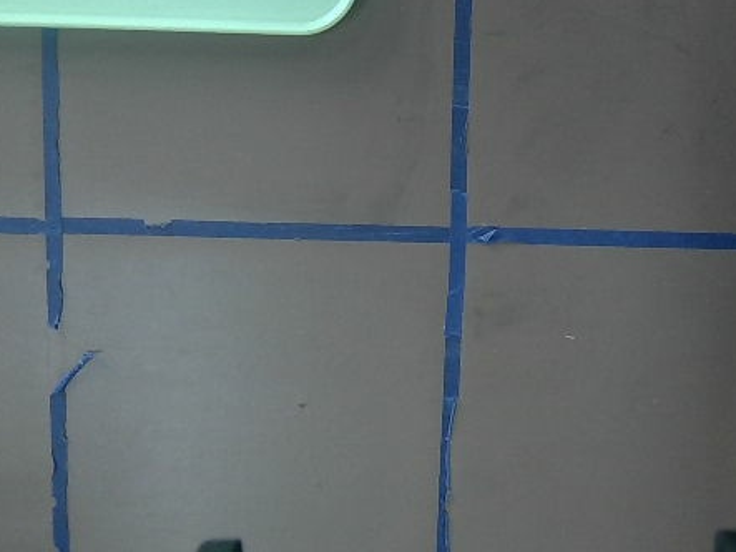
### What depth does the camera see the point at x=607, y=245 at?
Looks like 46.1 cm.

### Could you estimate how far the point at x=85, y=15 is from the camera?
About 45.2 cm.

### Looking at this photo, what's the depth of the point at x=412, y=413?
That's 48.0 cm.

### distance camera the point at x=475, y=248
Close to 46.5 cm.

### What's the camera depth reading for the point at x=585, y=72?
Estimated at 44.9 cm.

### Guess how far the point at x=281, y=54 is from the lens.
45.6 cm or so.

